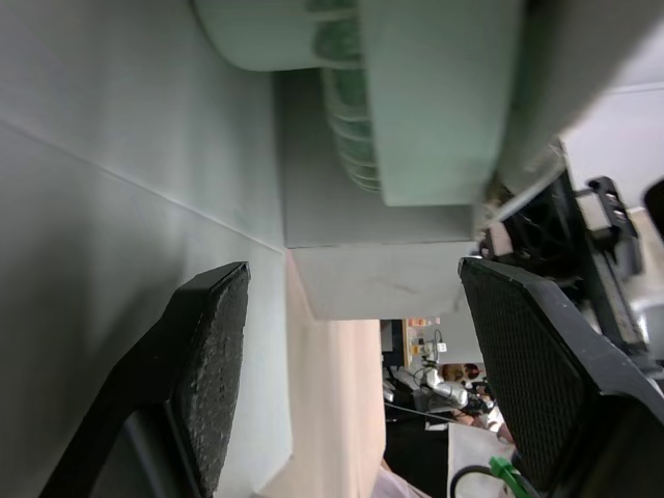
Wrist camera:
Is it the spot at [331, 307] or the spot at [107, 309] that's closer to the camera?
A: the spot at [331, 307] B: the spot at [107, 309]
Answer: B
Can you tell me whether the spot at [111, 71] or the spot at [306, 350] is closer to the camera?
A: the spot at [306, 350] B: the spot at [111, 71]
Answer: B
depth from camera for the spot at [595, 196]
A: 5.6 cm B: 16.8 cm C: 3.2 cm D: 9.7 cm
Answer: B
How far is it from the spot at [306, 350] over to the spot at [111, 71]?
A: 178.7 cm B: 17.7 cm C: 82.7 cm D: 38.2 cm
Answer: B
